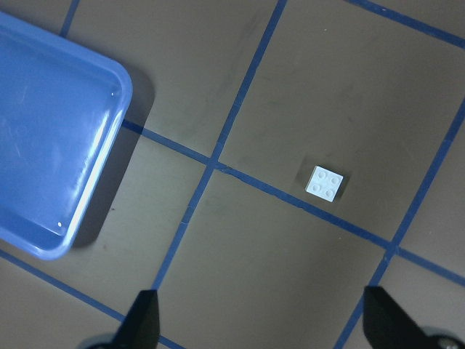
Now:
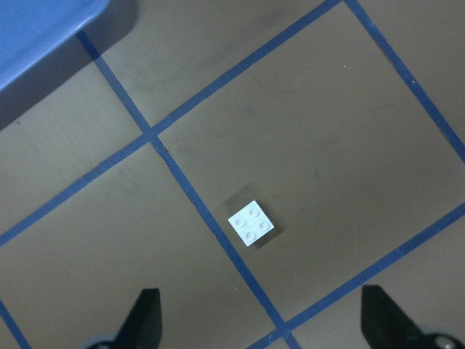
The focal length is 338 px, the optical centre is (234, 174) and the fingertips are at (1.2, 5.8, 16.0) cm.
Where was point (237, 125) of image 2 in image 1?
[271, 119]
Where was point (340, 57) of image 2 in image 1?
[318, 25]
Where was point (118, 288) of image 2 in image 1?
[253, 285]
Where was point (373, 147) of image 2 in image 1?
[382, 76]
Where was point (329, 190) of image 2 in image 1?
[367, 126]
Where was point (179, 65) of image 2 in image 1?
[203, 101]
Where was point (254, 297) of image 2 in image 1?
[357, 236]
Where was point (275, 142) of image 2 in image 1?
[306, 114]
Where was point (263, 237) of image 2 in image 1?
[339, 189]
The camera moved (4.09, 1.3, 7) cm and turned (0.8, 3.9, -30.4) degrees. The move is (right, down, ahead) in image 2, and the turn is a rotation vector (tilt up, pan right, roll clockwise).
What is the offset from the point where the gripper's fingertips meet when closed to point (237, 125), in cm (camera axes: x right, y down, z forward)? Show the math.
In image 1: (271, 119)
Lens distortion: small
With the camera's turn undone = (271, 119) rotated by (-0.8, -3.9, 30.4) degrees = (270, 144)
Shift in x = 270 - 237 = 33 px
Pixels from centre = 270 - 234 = 36 px
Depth = (focal length * move right - pixels from centre * move ahead) / shift = (338 * 4.09 - 36 * 7) / 33 = (1382.42 - 252) / 33 = 1130.42 / 33 = 34.3 cm
Right of the camera = (x - centre x) * depth / focal length = (237 - 234) * 34.3 / 338 = 0.3 cm
Down from the camera = (y - centre y) * depth / focal length = (125 - 174) * 34.3 / 338 = -5.0 cm
From the fingertips = (right, down, depth) - fingertips = (0.3, -5.0, 34.3) - (1.2, 5.8, 16.0) = (-0.9, -10.8, 18.3) cm
Between the fingers? no
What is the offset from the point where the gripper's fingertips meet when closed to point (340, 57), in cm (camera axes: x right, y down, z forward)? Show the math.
In image 1: (318, 25)
Lens distortion: small
With the camera's turn undone = (318, 25) rotated by (-0.8, -3.9, 30.4) degrees = (355, 89)
Shift in y = 89 - 57 = 32 px
Pixels from centre = 89 - 174 = -85 px
Depth = (focal length * move down - pixels from centre * move ahead) / shift = (338 * 1.3 - (-85) * 7) / 32 = (439.4 - (-595)) / 32 = 1034.4 / 32 = 32.3 cm
Right of the camera = (x - centre x) * depth / focal length = (340 - 234) * 32.3 / 338 = 10.1 cm
Down from the camera = (y - centre y) * depth / focal length = (57 - 174) * 32.3 / 338 = -11.2 cm
From the fingertips = (right, down, depth) - fingertips = (10.1, -11.2, 32.3) - (1.2, 5.8, 16.0) = (8.9, -17.0, 16.3) cm
Between the fingers? no
